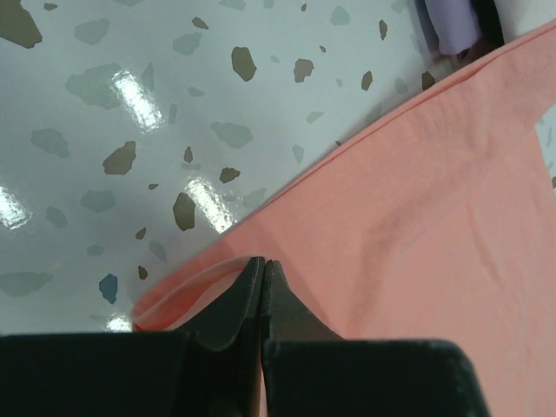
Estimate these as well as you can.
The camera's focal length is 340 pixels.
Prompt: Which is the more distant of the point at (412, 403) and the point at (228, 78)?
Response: The point at (228, 78) sits farther back.

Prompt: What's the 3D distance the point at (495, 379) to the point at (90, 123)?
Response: My estimate is 41.5 cm.

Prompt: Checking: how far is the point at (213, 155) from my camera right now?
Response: It's 19.4 cm away.

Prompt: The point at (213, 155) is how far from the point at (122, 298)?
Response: ~9.2 cm

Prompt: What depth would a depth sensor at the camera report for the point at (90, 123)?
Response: It's roughly 16.6 cm from the lens.

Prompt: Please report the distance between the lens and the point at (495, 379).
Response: Maybe 34.0 cm.

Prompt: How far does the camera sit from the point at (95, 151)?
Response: It's roughly 16.8 cm from the lens.

